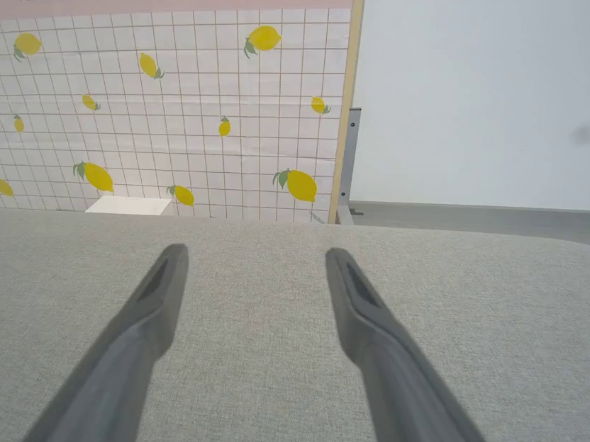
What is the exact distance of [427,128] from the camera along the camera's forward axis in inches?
41.02

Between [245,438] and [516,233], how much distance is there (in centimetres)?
121.7

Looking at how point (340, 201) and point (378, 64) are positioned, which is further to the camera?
point (340, 201)

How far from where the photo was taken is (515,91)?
39.09 inches

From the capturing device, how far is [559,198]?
3.745ft

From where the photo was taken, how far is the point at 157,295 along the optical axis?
0.084m

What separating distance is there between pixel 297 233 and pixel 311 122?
500 mm

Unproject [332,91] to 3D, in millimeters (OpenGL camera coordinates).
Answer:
(87, 300, -831)

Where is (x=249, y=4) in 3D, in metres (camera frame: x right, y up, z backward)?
(-0.095, 0.468, -0.748)

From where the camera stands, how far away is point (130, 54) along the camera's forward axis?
79.0 centimetres

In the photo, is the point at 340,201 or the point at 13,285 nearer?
the point at 13,285

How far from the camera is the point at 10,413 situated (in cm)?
20.3

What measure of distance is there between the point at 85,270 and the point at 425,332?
0.322 meters

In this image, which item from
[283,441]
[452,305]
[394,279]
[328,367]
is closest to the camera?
[283,441]

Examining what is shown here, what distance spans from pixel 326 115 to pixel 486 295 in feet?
1.987

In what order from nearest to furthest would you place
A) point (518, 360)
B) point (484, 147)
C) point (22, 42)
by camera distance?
point (518, 360) < point (22, 42) < point (484, 147)

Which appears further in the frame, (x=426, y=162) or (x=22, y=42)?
(x=426, y=162)

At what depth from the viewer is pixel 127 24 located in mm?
760

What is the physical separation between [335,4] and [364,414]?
77.7cm

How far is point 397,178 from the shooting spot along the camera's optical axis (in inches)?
43.92

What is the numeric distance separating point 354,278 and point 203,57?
0.836 m

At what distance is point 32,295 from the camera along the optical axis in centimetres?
29.6

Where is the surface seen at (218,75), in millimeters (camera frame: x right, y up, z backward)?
(-178, 345, -815)
